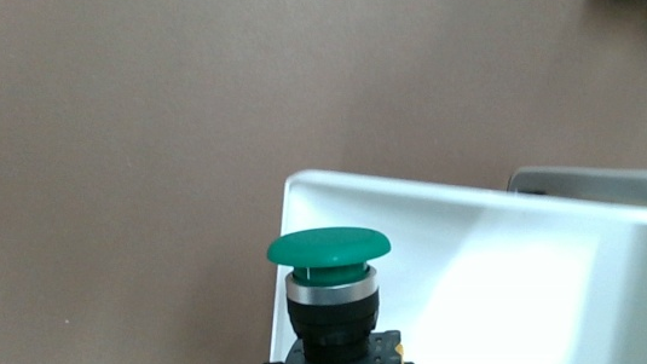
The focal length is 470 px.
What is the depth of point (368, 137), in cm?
29.1
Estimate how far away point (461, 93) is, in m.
0.295
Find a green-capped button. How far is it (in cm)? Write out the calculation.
Location: (325, 256)
Opposite edges: (267, 256), (377, 256)
Size in pixels = 377 - 267 = 110 px
True size ~ 3.3 cm
Depth = focal length * true size / size in pixels = 470 * 3.3 / 110 = 14.1 cm
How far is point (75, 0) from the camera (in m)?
0.256
